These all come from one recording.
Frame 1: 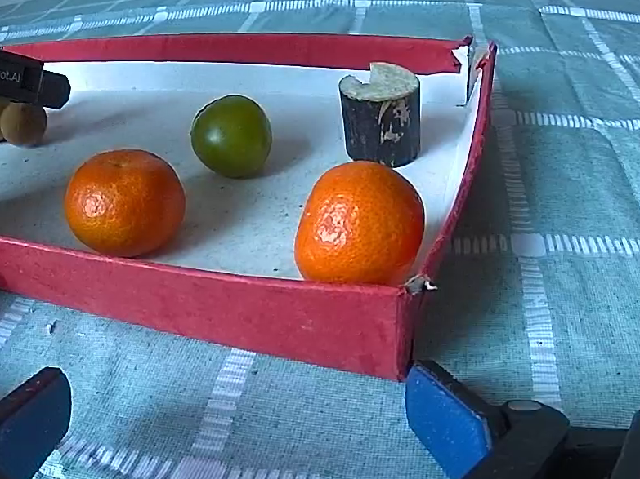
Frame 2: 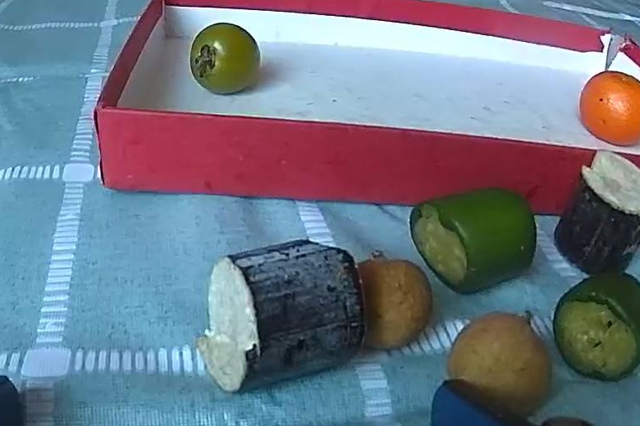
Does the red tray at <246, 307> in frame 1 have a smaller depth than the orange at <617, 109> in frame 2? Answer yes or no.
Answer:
Yes
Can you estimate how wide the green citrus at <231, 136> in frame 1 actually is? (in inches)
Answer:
Around 1.4 inches
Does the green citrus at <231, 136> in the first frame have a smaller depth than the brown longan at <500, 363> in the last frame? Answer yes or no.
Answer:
No
